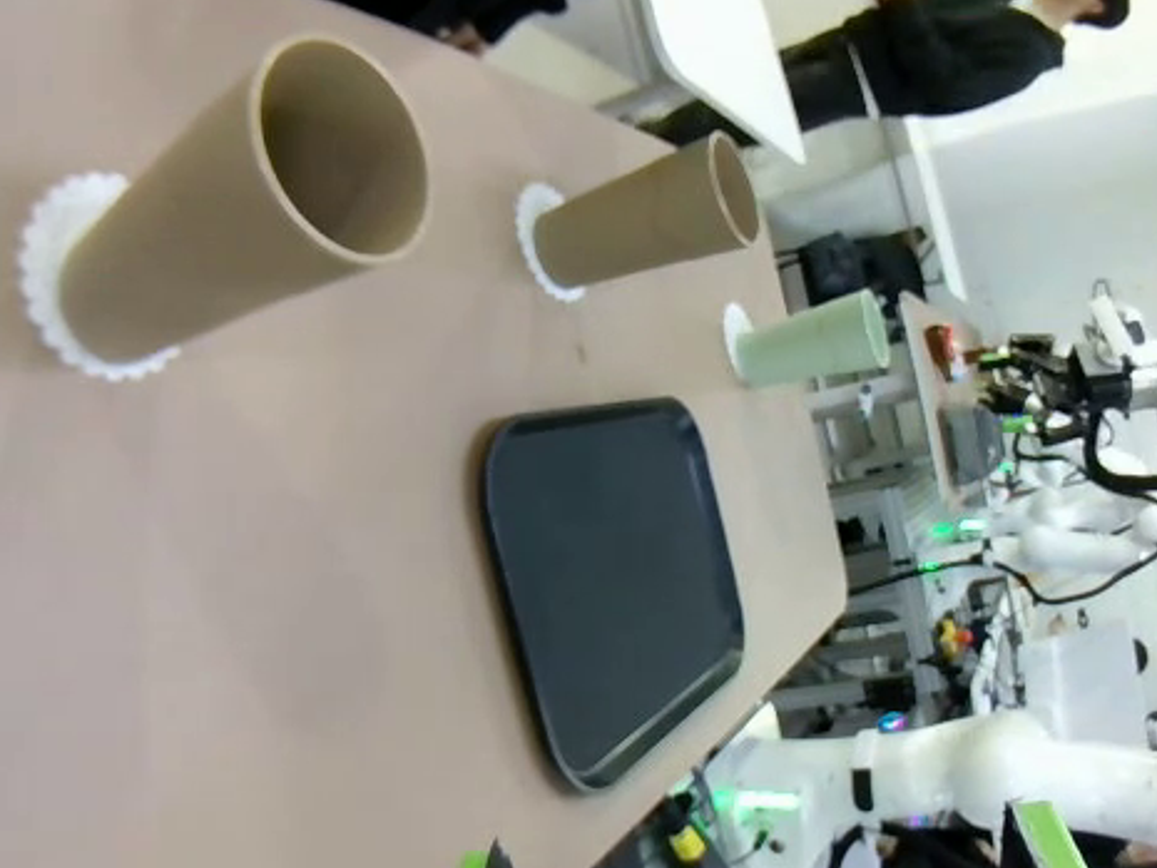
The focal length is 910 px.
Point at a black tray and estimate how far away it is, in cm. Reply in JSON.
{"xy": [605, 530], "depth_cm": 68.5}
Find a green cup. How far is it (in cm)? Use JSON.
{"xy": [839, 337], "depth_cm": 95.7}
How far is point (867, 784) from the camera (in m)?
1.062
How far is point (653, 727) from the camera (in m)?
0.690
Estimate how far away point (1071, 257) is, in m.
4.515
